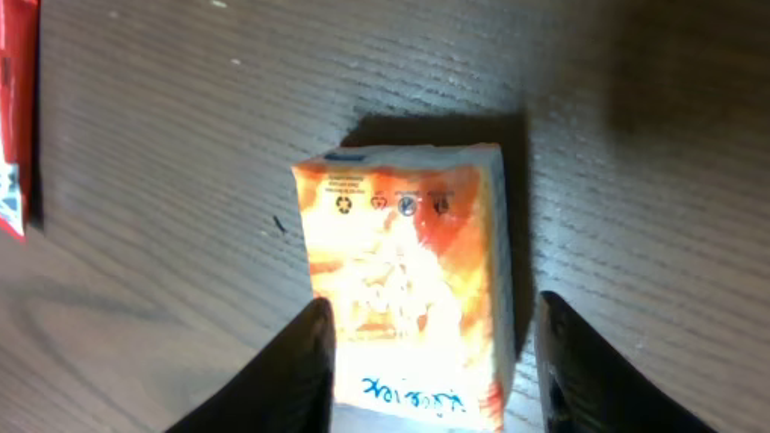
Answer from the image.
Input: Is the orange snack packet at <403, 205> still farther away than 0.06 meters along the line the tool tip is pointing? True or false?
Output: false
